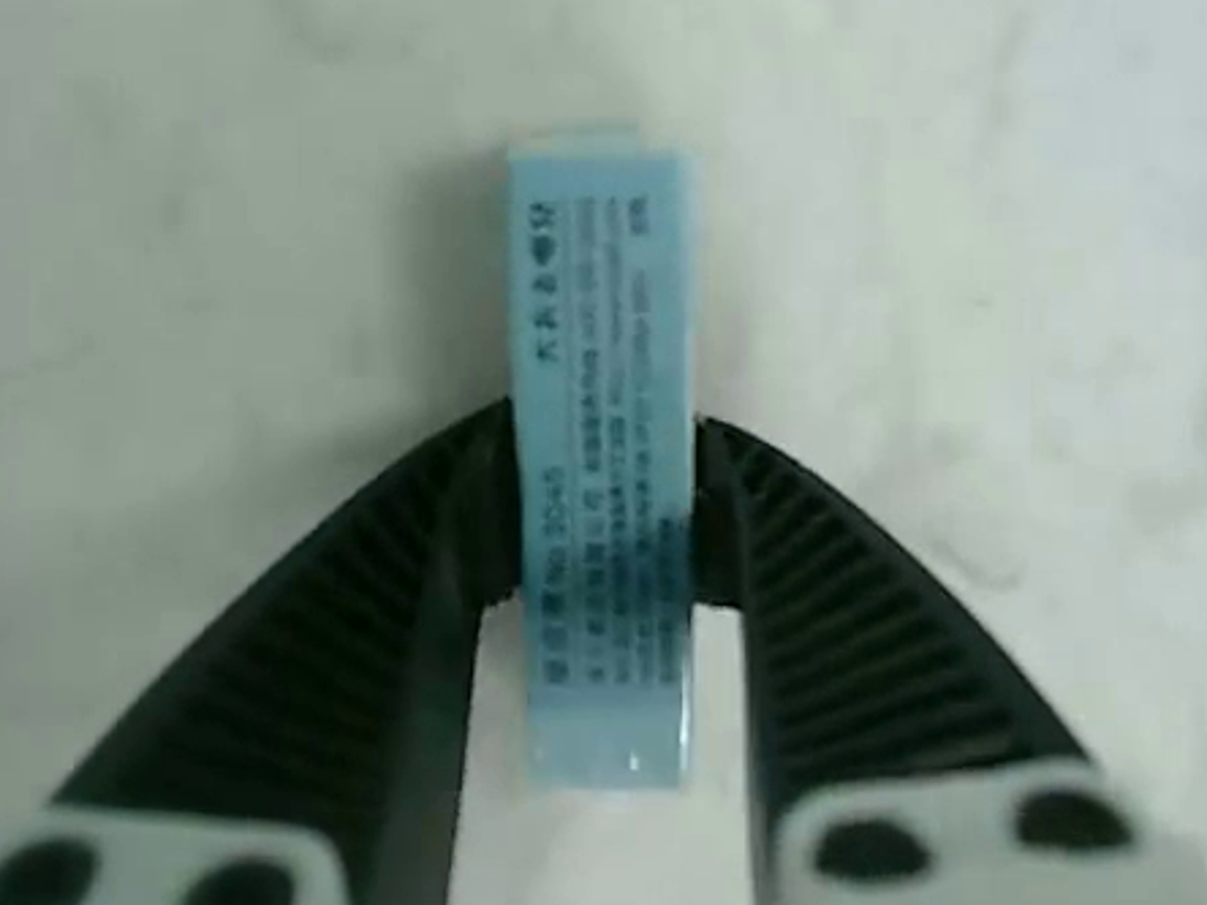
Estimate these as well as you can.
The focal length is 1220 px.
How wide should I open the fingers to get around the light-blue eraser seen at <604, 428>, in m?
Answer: ~0.017 meters
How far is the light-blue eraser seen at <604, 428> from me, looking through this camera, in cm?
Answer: ~12.2 centimeters
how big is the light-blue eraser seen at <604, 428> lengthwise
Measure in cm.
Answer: ~6.9 centimeters
